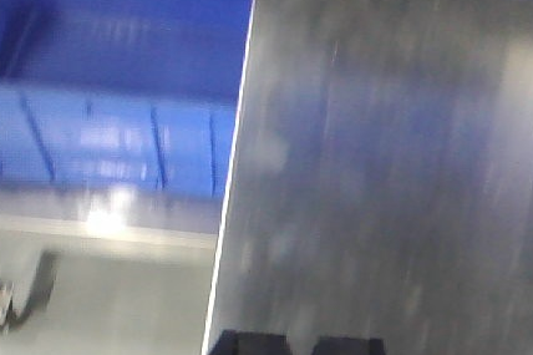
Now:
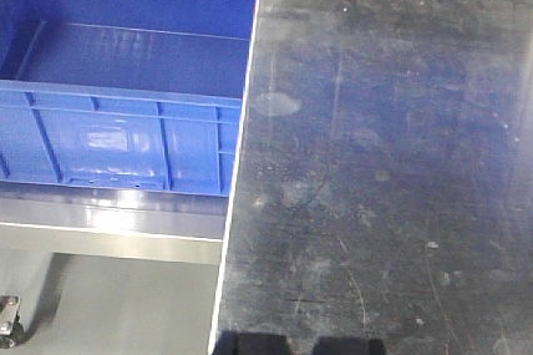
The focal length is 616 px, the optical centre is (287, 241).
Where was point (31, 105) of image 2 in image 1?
[24, 103]
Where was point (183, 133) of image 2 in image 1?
[176, 131]
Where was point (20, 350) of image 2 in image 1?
[14, 335]
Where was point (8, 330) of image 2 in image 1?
[2, 316]
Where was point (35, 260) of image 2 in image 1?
[27, 249]
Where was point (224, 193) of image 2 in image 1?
[217, 196]
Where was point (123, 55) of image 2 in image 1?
[116, 46]
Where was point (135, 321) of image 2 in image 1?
[127, 309]
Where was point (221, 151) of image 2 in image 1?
[213, 149]
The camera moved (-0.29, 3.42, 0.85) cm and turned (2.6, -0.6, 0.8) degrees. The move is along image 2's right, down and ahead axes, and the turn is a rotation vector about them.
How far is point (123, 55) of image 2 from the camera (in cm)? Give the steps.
Match in image 1: (116, 46)
Lens distortion: small
Without the rotation = (116, 46) rotated by (-2.6, 0.6, -0.8) degrees = (123, 79)
Shift in y = 79 - 55 = 24 px
Pixels from centre = 79 - 241 = -162 px
Depth = (focal length * move down - pixels from centre * move ahead) / shift = (616 * 3.42 - (-162) * 0.85) / 24 = (2106.72 - (-137.7)) / 24 = 2244.42 / 24 = 93.5 cm
